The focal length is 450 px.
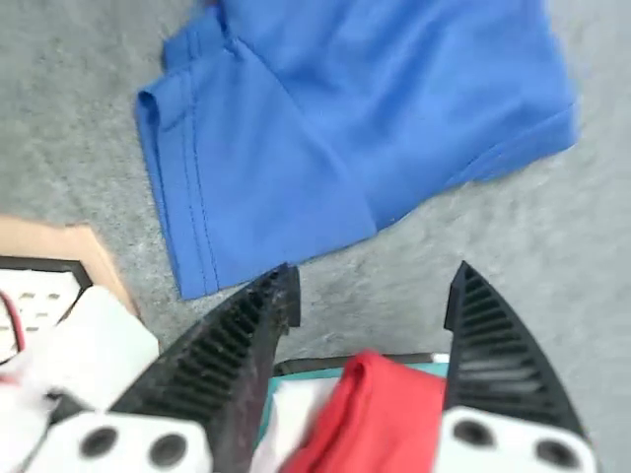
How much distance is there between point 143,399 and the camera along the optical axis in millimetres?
85

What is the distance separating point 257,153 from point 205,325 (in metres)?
0.135

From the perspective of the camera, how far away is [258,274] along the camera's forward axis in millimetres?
240

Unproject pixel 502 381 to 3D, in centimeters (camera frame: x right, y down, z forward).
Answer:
(3.6, 2.9, 8.4)

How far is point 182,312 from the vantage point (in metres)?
0.230

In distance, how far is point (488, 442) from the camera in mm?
72

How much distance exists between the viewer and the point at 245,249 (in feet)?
0.769

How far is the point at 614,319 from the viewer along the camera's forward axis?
35.5cm

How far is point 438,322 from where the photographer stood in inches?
11.43

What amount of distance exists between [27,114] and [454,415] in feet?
0.651

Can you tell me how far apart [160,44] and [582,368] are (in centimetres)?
37.4

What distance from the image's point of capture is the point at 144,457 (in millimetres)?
70

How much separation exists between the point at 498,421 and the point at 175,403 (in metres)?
0.058

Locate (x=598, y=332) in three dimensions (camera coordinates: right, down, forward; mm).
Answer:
(226, 81, 351)

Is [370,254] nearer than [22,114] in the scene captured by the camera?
No

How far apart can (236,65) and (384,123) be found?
0.084m

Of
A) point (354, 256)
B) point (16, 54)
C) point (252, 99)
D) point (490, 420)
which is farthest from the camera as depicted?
point (354, 256)

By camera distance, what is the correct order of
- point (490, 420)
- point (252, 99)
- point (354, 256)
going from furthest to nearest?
point (354, 256) > point (252, 99) > point (490, 420)

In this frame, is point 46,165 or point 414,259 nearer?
point 46,165

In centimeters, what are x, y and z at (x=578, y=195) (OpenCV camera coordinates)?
(18.4, -2.3, 30.8)

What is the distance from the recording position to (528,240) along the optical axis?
0.302m

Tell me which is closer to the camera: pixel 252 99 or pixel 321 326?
pixel 252 99

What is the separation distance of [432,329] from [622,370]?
8.26 inches
